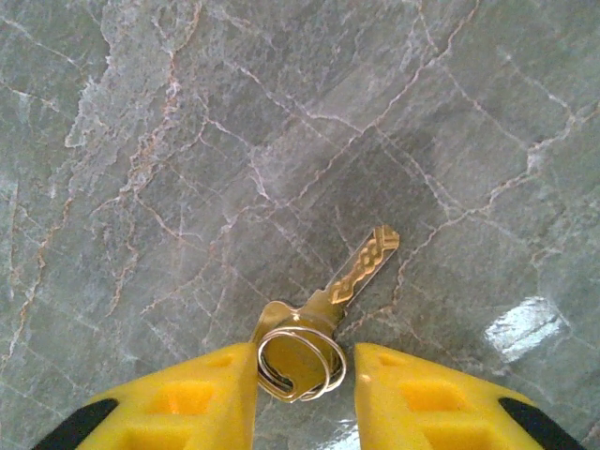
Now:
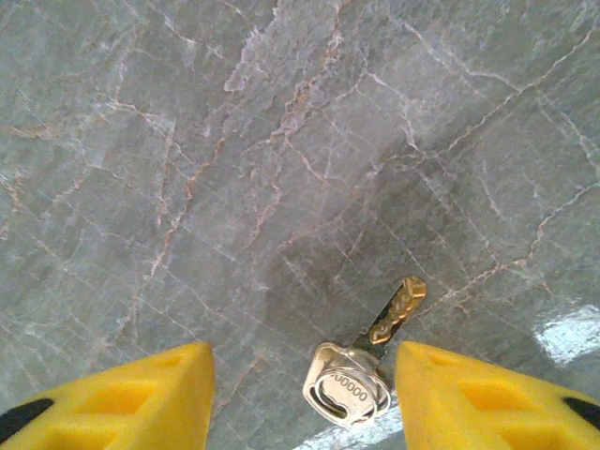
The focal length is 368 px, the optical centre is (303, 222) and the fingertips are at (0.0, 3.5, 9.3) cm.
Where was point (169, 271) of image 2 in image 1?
[28, 348]
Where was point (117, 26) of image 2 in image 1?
out of view
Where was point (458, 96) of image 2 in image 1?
[303, 140]
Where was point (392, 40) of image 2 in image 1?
[230, 85]
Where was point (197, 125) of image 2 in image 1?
[41, 185]
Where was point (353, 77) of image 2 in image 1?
[196, 126]
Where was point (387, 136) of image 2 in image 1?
[237, 186]
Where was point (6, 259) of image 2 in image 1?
out of view
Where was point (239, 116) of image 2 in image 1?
[84, 174]
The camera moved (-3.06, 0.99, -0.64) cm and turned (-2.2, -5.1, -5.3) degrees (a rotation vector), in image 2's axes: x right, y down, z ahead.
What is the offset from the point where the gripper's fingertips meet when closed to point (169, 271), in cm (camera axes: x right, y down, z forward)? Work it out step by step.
Same point in image 1: (28, 348)
Lens distortion: small
With the camera's turn undone = (28, 348) rotated by (2.2, 5.1, 5.3) degrees = (70, 303)
Disparity in x = 70 − 169 = -99 px
Pixels from centre = 70 − 303 = -233 px
Depth = (focal length × move right − pixels from centre × move ahead) ÷ disparity = (368 × (-3.06) − (-233) × (-0.64)) ÷ (-99) = (-1126.08 − 149.12) ÷ (-99) = -1275.2 ÷ (-99) = 12.9 cm
Right of the camera = (x − centre x) × depth ÷ focal length = (169 − 303) × 12.9 ÷ 368 = -4.7 cm
Down from the camera = (y − centre y) × depth ÷ focal length = (271 − 222) × 12.9 ÷ 368 = 1.7 cm
Offset = (right, down, depth) − fingertips = (-4.7, 1.7, 12.9) − (0.0, 3.5, 9.3) = (-4.7, -1.8, 3.6) cm
Between the fingers? no
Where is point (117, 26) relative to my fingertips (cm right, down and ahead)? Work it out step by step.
Same point in image 1: out of view, so can't triangulate
Depth ≈ 12.1 cm
Right of the camera = (x − centre x) × depth ÷ focal length = (117 − 303) × 12.1 ÷ 368 = -6.1 cm
Down from the camera = (y − centre y) × depth ÷ focal length = (26 − 222) × 12.1 ÷ 368 = -6.4 cm
Offset = (right, down, depth) − fingertips = (-6.1, -6.4, 12.1) − (0.0, 3.5, 9.3) = (-6.1, -9.9, 2.8) cm
Between the fingers? no
